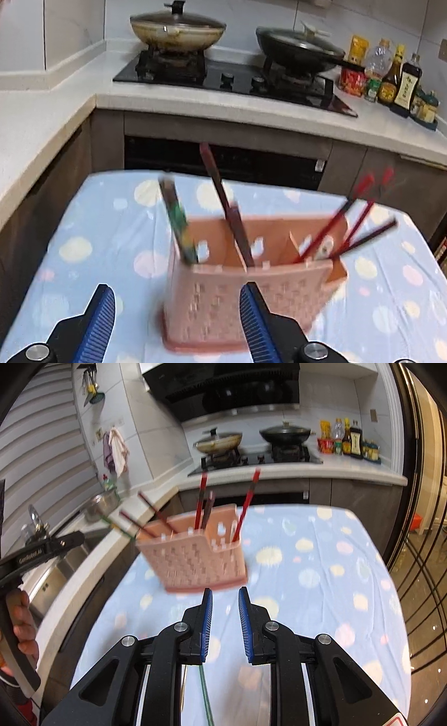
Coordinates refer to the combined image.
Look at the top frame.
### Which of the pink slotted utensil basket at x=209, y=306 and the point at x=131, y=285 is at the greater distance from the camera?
point at x=131, y=285

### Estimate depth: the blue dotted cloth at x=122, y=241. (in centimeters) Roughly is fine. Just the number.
43

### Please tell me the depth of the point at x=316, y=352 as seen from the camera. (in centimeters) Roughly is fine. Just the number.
7

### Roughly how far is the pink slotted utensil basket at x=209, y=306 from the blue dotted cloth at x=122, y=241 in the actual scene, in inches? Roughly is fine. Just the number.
8

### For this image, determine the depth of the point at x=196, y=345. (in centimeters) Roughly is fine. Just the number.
31

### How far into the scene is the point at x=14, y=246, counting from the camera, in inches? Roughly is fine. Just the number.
17

